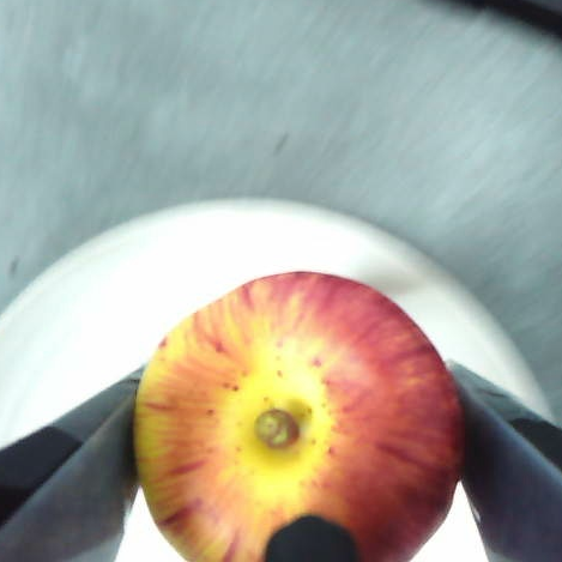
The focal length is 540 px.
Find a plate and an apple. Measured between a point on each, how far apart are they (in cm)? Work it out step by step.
Plate: at (94, 316), depth ≈ 21.1 cm
Apple: at (298, 399), depth ≈ 9.4 cm
Offset in the image plane ≈ 8.1 cm
Depth offset = 21.1 - 9.4 = 11.7 cm
Distance = sqrt(offset in the image plane^2 + depth offset^2) = sqrt(8.1^2 + 11.7^2) = 14.2 cm
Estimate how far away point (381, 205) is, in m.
0.21
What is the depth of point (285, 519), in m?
0.09
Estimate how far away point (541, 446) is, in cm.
9.3
